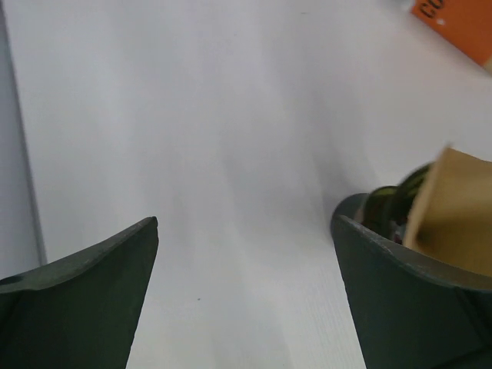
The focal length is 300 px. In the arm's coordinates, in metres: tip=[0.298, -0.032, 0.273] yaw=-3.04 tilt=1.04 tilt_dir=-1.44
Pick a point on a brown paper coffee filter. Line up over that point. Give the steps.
Brown paper coffee filter: at (450, 217)
Going straight down, the gripper lands at: (258, 229)
Error right in the image ≈ 0.144 m
Error up in the image ≈ 0.005 m
Image right, in the arm's axes = (cos(yaw), sin(yaw)) = (cos(-3.04), sin(-3.04)) = (-0.995, -0.101)
Image up, in the arm's axes = (-sin(yaw), cos(yaw)) = (0.101, -0.995)
Move = error right × image right + error up × image up = 0.144 × (-0.995, -0.101) + 0.005 × (0.101, -0.995) = (-0.143, -0.020) m
New position = tip + move = (0.298, -0.032) + (-0.143, -0.020) = (0.155, -0.052) m
Length of the move = √((-0.143)² + (-0.020)²) = 0.144 m
Lined up before moving (within 0.02 m)? 0.144 ≥ 0.02, so no
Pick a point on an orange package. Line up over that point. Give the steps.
Orange package: at (463, 21)
Going straight down, the gripper lands at: (258, 229)
Error right in the image ≈ 0.269 m
Error up in the image ≈ 0.263 m
Image right, in the arm's axes = (cos(yaw), sin(yaw)) = (cos(-3.04), sin(-3.04)) = (-0.995, -0.101)
Image up, in the arm's axes = (-sin(yaw), cos(yaw)) = (0.101, -0.995)
Move = error right × image right + error up × image up = 0.269 × (-0.995, -0.101) + 0.263 × (0.101, -0.995) = (-0.241, -0.289) m
New position = tip + move = (0.298, -0.032) + (-0.241, -0.289) = (0.057, -0.321) m
Length of the move = √((-0.241)² + (-0.289)²) = 0.376 m
Lined up before moving (within 0.02 m)? 0.376 ≥ 0.02, so no
